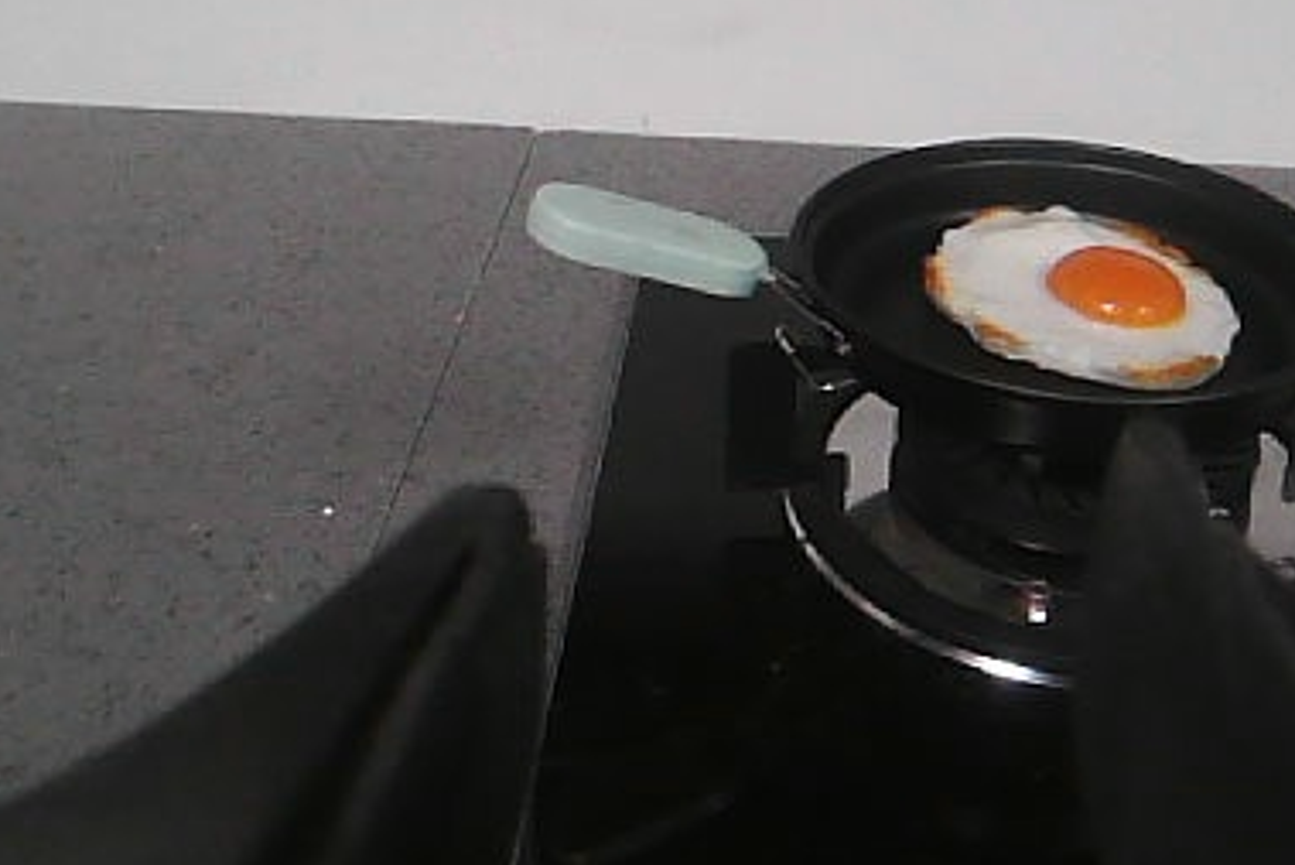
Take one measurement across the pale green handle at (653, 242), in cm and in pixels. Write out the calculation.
Physical size: about 6.5 cm
Endpoints: (526, 211), (768, 271)
Size in the image = sqrt((768 - 526)^2 + (271 - 211)^2) = 249 px
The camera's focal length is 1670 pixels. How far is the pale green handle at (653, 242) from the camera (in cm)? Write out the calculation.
Depth = focal length * physical size / size in the image = 1670 * 6.5 / 249 = 43.6 cm
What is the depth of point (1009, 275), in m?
0.496
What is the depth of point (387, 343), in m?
0.591
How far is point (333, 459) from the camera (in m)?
0.528
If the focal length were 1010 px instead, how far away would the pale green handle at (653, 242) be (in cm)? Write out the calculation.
Depth = focal length * physical size / size in the image = 1010 * 6.5 / 249 = 26.4 cm
